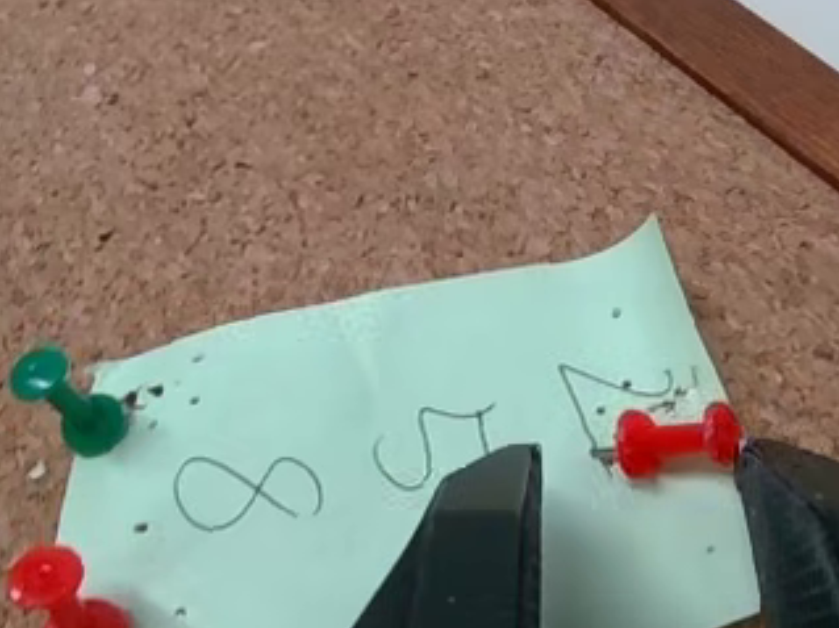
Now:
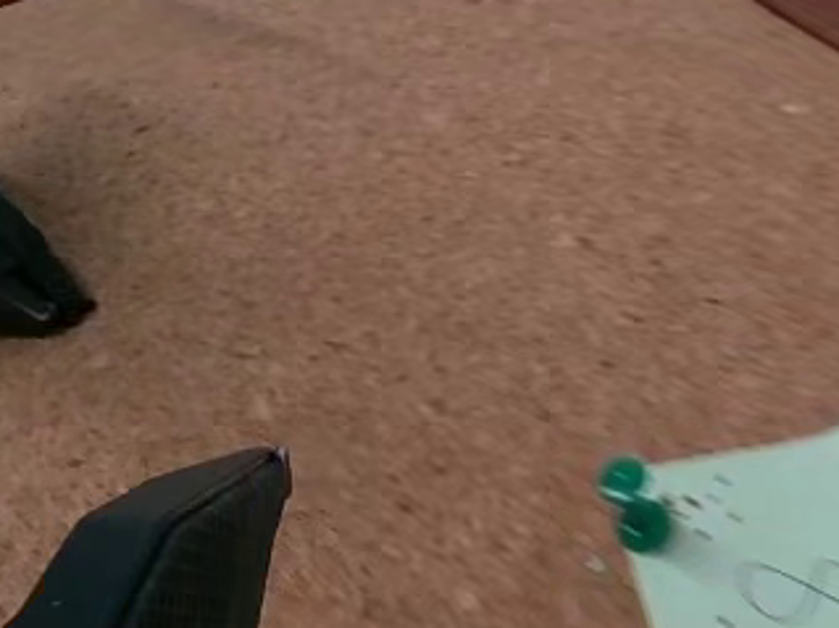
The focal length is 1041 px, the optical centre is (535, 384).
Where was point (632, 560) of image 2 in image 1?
[75, 465]
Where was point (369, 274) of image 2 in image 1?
out of view
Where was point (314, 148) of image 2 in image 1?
out of view
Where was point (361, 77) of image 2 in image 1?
out of view
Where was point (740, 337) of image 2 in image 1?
[263, 206]
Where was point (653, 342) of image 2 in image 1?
[163, 212]
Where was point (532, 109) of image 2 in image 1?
out of view
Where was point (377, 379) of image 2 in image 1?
out of view
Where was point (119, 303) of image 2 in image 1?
out of view
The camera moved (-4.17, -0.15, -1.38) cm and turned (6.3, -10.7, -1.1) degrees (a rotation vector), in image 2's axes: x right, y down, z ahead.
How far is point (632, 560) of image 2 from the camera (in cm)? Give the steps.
In image 1: (75, 465)
Lens distortion: small
With the camera's turn undone = (75, 465) rotated by (-6.3, 10.7, 1.1) degrees = (285, 567)
Parallax in x = 285 - 632 = -347 px
Pixels from centre = 285 - 535 = -250 px
Depth = (focal length * move right - pixels from centre * move ahead) / parallax = (1041 * (-4.17) - (-250) * (-1.38)) / (-347) = (-4340.97 - 345) / (-347) = -4685.97 / (-347) = 13.5 cm
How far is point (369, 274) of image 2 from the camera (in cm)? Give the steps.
In image 1: out of view, so can't triangulate
Depth by eye ≈ 18.4 cm
